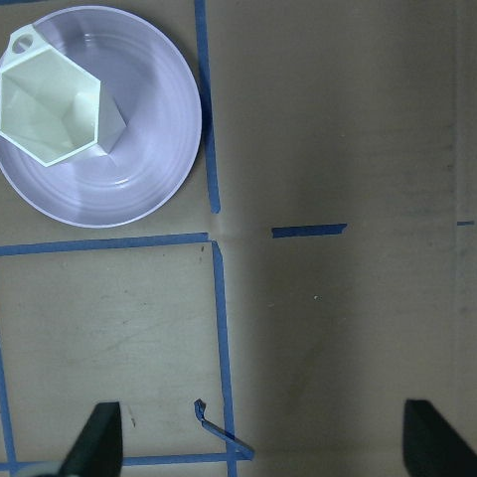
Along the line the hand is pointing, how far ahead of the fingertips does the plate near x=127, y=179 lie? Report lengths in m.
0.301 metres
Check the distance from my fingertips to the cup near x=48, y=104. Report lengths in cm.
35.6 centimetres
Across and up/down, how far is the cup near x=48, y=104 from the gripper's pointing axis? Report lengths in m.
0.175 metres to the left, 0.152 metres up
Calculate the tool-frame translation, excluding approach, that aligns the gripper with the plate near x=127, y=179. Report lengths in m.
0.112 metres to the left, 0.086 metres up
